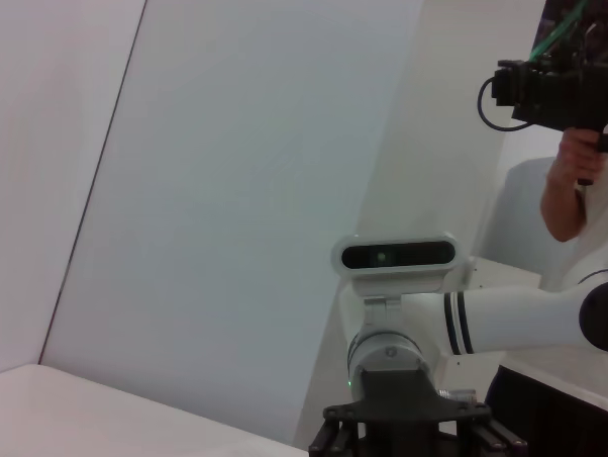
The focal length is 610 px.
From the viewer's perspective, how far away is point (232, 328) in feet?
2.812

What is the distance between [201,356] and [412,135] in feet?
3.405

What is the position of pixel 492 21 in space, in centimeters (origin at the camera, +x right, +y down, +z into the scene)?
(50.9, -55.9, 169.0)

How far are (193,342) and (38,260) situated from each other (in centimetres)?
23.0

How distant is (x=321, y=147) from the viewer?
847 millimetres

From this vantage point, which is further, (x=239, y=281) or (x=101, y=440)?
(x=239, y=281)

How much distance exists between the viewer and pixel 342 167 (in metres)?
0.850

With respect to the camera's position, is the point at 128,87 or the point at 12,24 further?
the point at 128,87

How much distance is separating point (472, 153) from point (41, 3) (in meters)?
1.303

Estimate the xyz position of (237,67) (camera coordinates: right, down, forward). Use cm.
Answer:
(-9.0, -21.9, 83.8)

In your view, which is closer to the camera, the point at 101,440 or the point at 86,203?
the point at 101,440

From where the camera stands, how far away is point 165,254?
33.46 inches

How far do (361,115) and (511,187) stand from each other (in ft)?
3.355

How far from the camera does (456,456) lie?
357 millimetres

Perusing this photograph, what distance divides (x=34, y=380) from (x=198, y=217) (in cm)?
29.6

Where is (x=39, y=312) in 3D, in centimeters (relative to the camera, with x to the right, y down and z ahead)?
(-35.3, 11.3, 82.5)

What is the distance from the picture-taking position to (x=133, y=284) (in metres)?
0.852

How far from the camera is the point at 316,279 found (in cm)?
85.8

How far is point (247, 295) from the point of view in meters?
0.855

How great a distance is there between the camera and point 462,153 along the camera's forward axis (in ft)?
5.567

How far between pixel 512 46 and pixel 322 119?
3.485 ft
